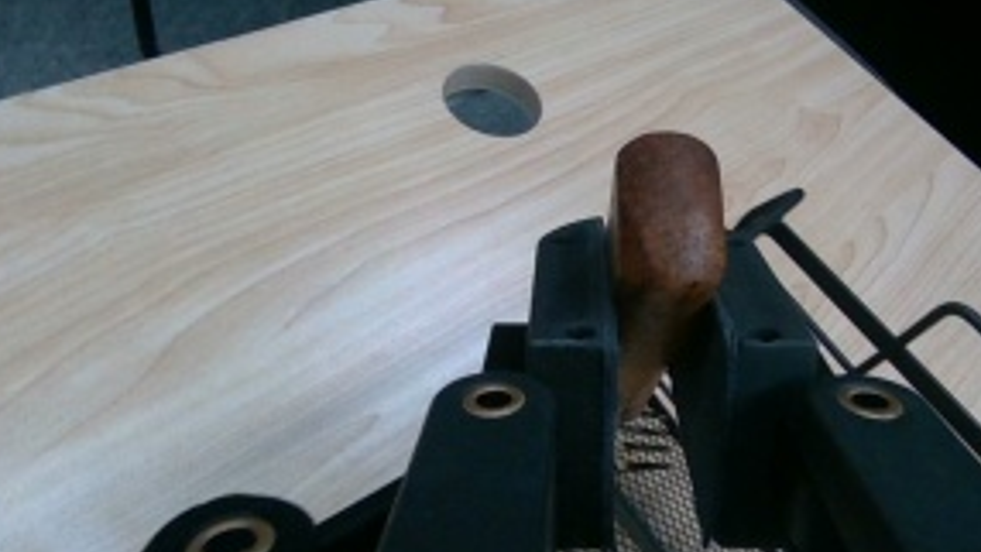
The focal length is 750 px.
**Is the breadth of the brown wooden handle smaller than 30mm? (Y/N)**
Y

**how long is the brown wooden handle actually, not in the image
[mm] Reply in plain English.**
29mm.

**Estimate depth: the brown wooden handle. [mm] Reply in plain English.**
I'd say 84mm.

